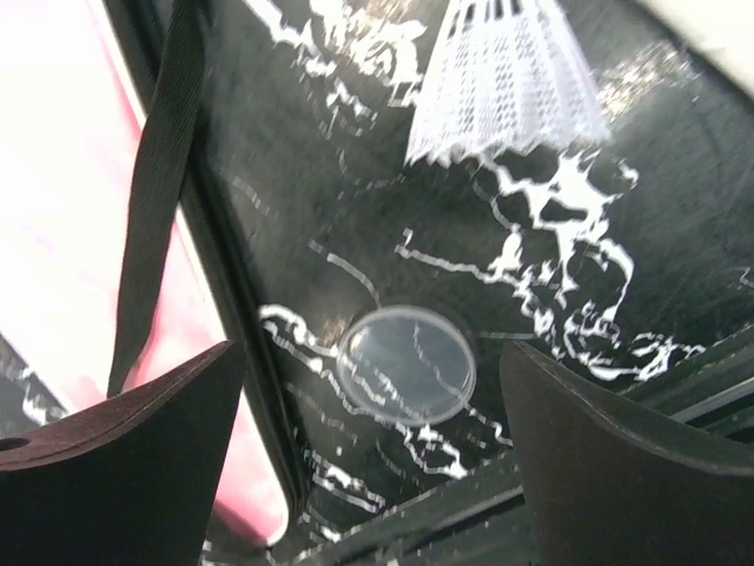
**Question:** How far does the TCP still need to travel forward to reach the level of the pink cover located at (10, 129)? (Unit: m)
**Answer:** 0.106 m.

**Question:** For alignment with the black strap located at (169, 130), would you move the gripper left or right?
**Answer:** Left.

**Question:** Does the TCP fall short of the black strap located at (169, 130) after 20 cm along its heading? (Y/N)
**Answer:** N.

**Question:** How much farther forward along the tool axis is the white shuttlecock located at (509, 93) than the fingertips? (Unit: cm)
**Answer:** 8.7 cm.

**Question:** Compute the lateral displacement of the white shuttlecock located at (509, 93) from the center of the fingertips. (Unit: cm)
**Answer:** Right by 4.8 cm.

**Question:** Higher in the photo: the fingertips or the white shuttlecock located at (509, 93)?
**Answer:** The white shuttlecock located at (509, 93).

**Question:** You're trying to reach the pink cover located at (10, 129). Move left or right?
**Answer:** Left.

